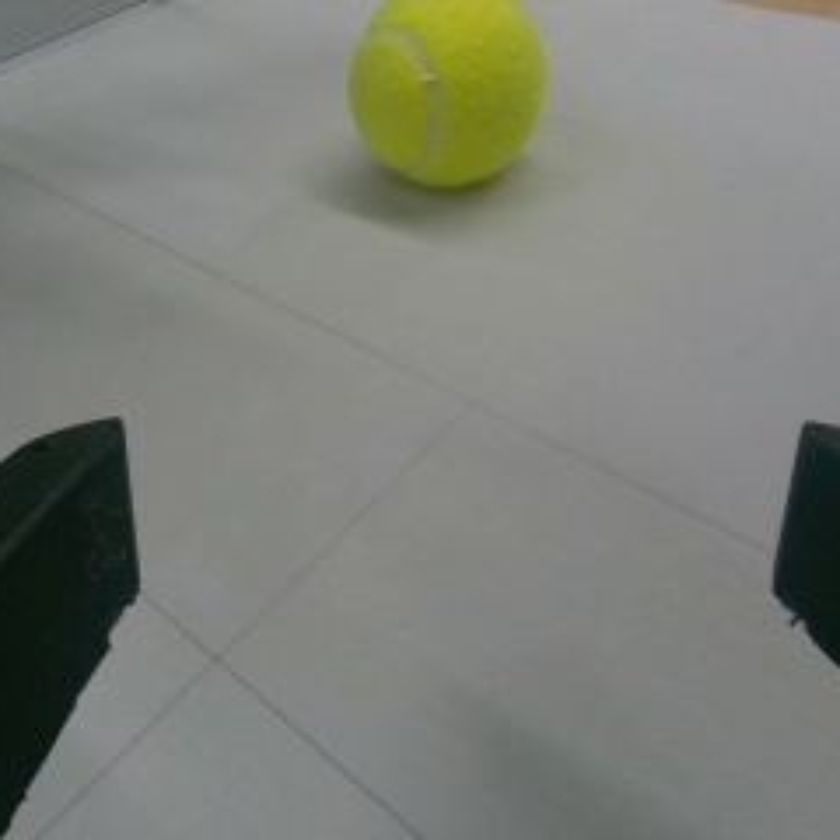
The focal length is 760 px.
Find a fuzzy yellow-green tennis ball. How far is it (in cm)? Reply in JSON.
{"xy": [449, 61], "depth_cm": 23.1}
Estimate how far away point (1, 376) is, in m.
0.228
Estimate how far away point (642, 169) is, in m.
0.276
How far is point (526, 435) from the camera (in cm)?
19.6
